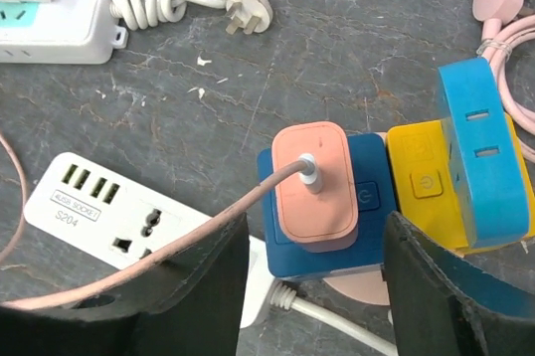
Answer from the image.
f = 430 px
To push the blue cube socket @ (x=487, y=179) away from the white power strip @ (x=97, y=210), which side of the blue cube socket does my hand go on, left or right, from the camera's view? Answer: Left.
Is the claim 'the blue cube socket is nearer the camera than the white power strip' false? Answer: No.
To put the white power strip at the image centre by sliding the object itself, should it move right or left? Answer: Right.
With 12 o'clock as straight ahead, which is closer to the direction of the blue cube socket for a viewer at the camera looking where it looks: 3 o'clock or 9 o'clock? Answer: 3 o'clock.
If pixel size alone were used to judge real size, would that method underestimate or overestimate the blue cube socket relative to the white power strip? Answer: Overestimate.
